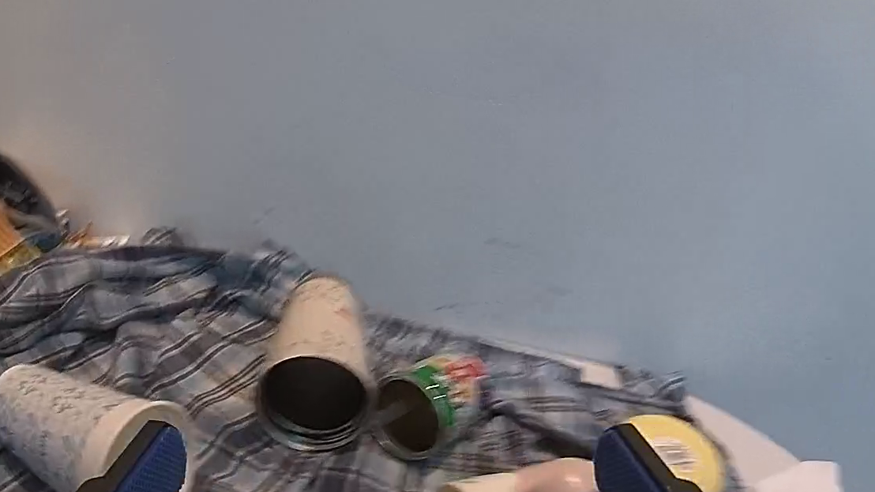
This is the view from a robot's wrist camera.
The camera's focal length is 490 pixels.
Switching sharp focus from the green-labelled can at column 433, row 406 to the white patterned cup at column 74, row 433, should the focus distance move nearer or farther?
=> Nearer.
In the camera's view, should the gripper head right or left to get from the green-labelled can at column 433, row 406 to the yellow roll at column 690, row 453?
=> Right.
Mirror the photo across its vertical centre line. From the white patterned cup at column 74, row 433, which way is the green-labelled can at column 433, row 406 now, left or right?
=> Left.
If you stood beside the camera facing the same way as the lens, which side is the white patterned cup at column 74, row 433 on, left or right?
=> Left.
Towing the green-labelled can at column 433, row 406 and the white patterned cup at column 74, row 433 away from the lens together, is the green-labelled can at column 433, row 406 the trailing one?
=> No.
